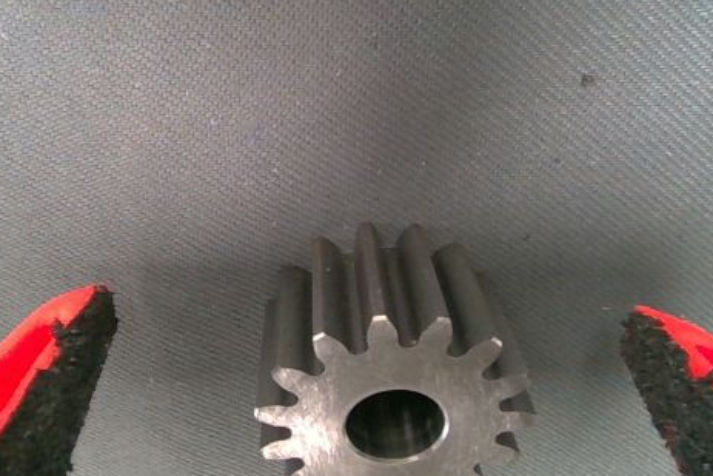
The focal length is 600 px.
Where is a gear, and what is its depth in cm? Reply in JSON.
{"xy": [391, 384], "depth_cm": 8.3}
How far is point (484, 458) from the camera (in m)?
0.090
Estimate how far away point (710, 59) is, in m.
0.087
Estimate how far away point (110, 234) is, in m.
0.099
